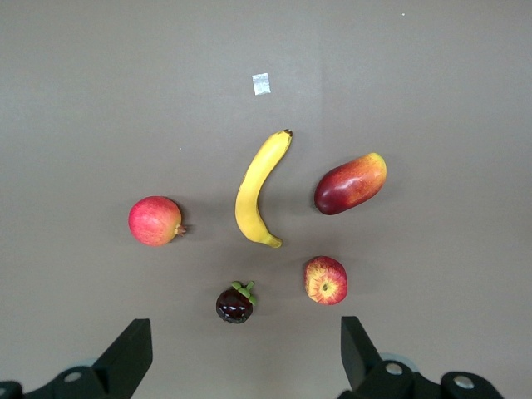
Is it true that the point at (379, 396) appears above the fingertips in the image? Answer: no
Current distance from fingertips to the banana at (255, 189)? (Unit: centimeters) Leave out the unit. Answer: 34.2
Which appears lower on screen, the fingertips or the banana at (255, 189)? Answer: the fingertips
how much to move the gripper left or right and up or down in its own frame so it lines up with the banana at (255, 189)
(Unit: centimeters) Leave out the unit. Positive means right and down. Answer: (-1.0, -5.3)
